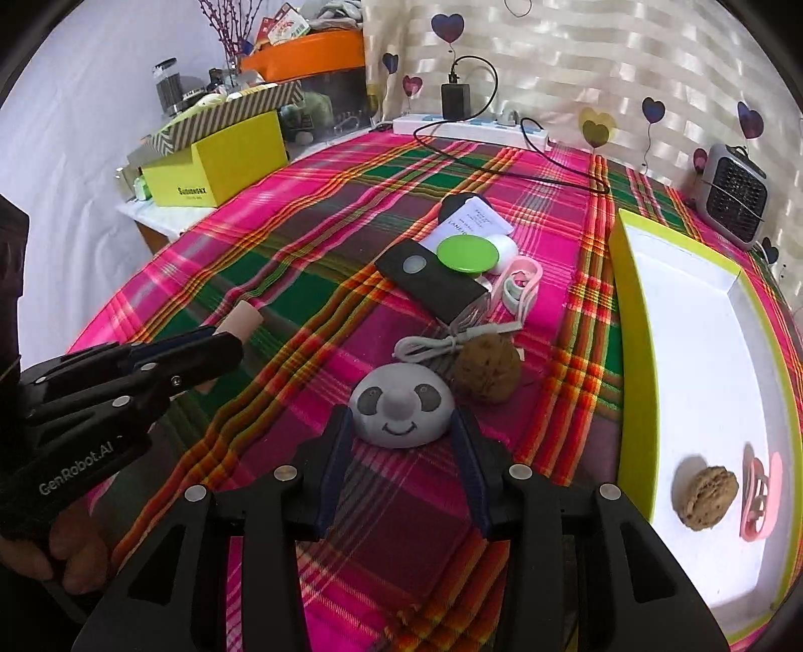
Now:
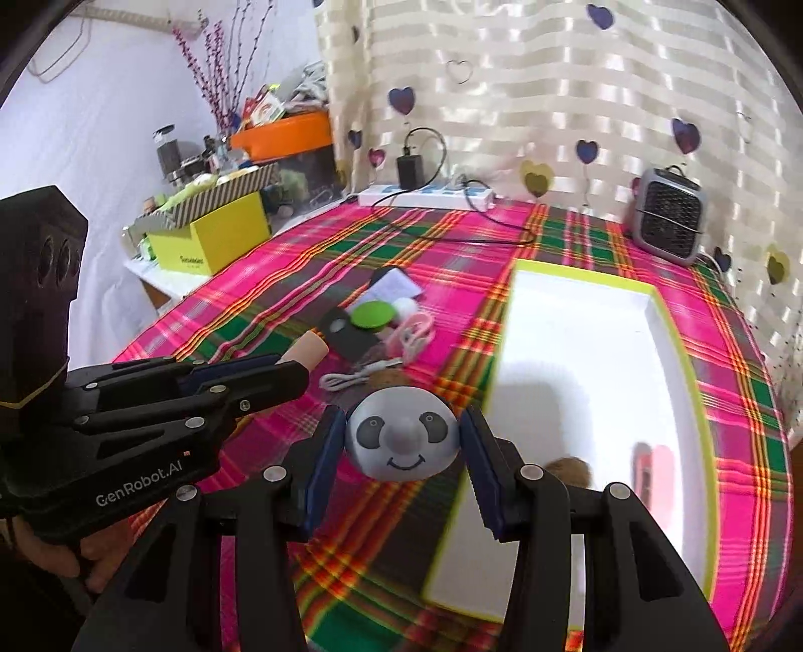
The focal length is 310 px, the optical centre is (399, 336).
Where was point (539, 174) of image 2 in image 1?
[600, 124]
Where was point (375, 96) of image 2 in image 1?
[414, 20]
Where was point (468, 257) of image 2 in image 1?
[544, 197]
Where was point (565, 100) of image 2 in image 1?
[634, 53]
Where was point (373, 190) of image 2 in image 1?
[410, 118]
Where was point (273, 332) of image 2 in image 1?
[304, 273]
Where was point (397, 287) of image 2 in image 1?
[483, 220]
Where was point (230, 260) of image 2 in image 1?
[239, 188]
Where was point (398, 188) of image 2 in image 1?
[440, 118]
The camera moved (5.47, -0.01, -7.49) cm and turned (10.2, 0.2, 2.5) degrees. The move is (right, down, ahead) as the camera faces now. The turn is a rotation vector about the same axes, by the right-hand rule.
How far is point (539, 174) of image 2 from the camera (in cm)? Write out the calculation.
In image 1: (600, 124)
Lens distortion: too large to triangulate
Depth by eye ≈ 46.6 cm
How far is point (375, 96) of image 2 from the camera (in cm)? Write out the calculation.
In image 1: (414, 20)
Lens distortion: too large to triangulate
Depth by eye ≈ 50.4 cm
